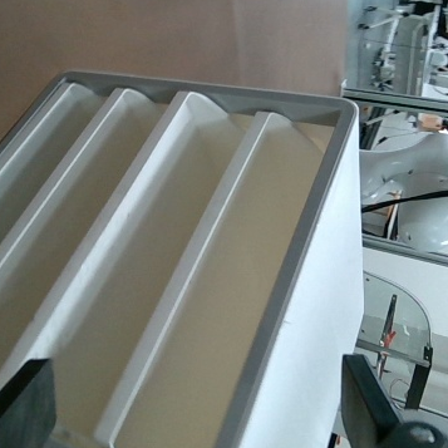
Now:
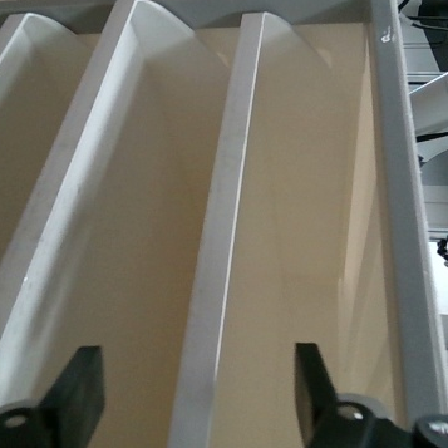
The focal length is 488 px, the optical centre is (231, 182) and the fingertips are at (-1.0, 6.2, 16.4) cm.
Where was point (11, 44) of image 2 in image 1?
[114, 107]
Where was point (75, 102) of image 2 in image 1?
[135, 160]
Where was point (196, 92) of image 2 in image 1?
[227, 150]
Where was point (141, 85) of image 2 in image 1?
[190, 142]
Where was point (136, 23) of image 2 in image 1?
[190, 105]
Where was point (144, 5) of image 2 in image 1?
[195, 96]
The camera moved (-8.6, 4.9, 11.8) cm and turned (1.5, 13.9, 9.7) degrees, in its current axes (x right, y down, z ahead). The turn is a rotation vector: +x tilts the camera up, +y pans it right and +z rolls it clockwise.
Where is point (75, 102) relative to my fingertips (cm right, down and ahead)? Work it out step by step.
Match in image 1: (135, 160)
Lens distortion: small
Corrected for the turn = (135, 160) rotated by (-1.5, -13.9, -9.7) degrees = (2, 200)
Parallax in y = 200 - 102 = 98 px
Pixels from centre = 200 - 182 = 18 px
Depth = (focal length * move down - pixels from centre * move ahead) / parallax = (488 * 4.9 - 18 * 11.8) / 98 = (2391.2 - 212.4) / 98 = 2178.8 / 98 = 22.2 cm
Right of the camera = (x - centre x) * depth / focal length = (75 - 231) * 22.2 / 488 = -7.1 cm
Down from the camera = (y - centre y) * depth / focal length = (102 - 182) * 22.2 / 488 = -3.6 cm
Offset = (right, down, depth) - fingertips = (-7.1, -3.6, 22.2) - (-1.0, 6.2, 16.4) = (-6.1, -9.8, 5.8) cm
Would closing now pinch that exact spot? no
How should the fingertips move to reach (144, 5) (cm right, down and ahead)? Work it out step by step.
Match in image 1: (195, 96)
Lens distortion: small
Corrected for the turn = (195, 96) rotated by (-1.5, -13.9, -9.7) degrees = (58, 123)
Parallax in y = 123 - 5 = 118 px
Pixels from centre = 123 - 182 = -59 px
Depth = (focal length * move down - pixels from centre * move ahead) / parallax = (488 * 4.9 - (-59) * 11.8) / 118 = (2391.2 - (-696.2)) / 118 = 3087.4 / 118 = 26.2 cm
Right of the camera = (x - centre x) * depth / focal length = (144 - 231) * 26.2 / 488 = -4.7 cm
Down from the camera = (y - centre y) * depth / focal length = (5 - 182) * 26.2 / 488 = -9.5 cm
Offset = (right, down, depth) - fingertips = (-4.7, -9.5, 26.2) - (-1.0, 6.2, 16.4) = (-3.7, -15.7, 9.8) cm
Would closing now pinch that exact spot? no
